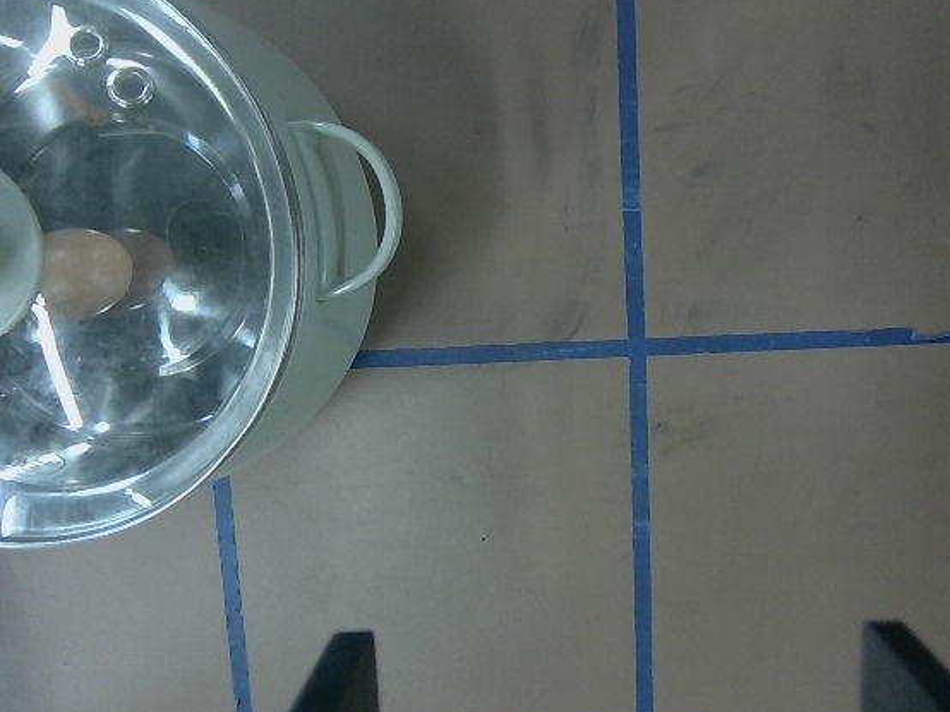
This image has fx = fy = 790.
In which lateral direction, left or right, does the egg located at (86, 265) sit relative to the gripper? Hmm, left.
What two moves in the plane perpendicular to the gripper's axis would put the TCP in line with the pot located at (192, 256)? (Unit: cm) The gripper should go 19.4 cm left and 8.3 cm up.
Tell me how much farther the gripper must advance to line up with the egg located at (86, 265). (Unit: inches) Close to 8.6 in.
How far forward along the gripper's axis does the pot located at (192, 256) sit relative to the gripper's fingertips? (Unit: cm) 24.7 cm.
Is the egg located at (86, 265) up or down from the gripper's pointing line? In the gripper's frame, pointing straight at the egg located at (86, 265) requires the gripper to move up.
